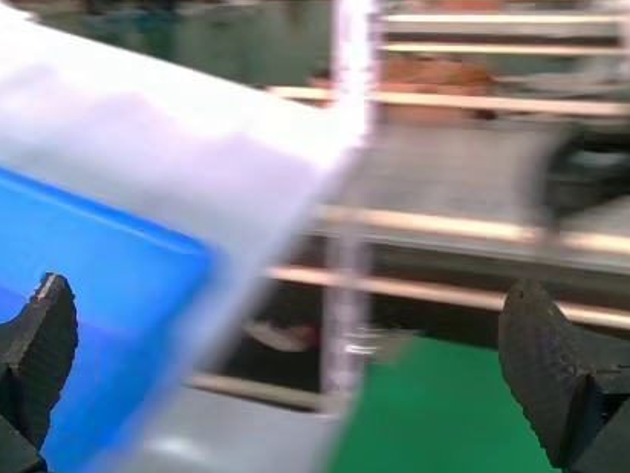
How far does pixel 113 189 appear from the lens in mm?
472

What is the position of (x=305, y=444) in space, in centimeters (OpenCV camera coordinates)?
(-1.1, 20.3, 64.2)

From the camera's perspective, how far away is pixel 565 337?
137 millimetres

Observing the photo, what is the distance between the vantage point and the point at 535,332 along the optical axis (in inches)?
5.75

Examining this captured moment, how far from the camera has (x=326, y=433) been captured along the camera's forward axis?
660 mm

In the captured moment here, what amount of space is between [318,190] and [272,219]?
5.5 centimetres

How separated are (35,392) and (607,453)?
10.0cm

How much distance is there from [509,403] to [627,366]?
602 mm

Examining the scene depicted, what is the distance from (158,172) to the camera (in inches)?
19.46

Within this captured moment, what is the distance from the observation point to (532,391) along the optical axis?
146 millimetres

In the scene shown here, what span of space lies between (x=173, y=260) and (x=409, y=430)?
1.348 ft

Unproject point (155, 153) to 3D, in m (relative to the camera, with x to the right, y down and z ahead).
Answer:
(-0.126, -0.065, 0.516)

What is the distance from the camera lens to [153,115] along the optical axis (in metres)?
0.568

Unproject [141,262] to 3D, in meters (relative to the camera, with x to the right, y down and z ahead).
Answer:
(-0.090, 0.013, 0.335)

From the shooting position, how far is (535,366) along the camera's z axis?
0.145 m

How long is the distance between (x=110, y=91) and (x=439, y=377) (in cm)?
44.7

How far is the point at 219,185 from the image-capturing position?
0.489 meters
